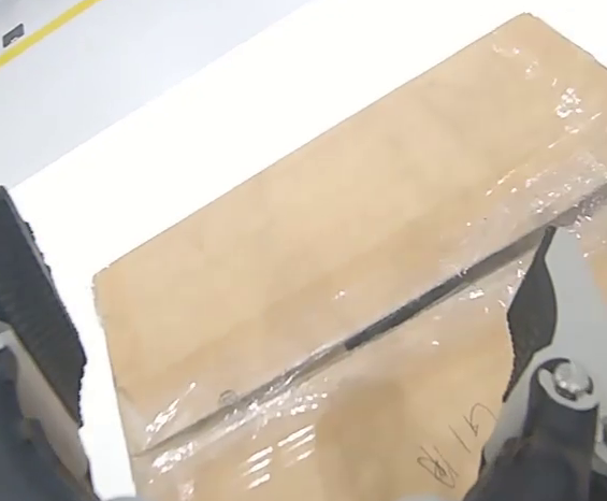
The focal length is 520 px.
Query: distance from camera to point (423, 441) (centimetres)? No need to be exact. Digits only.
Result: 21
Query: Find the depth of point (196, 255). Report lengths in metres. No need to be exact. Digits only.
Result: 0.29
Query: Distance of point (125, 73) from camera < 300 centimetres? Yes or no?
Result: Yes
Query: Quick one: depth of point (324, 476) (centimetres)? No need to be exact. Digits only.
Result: 22
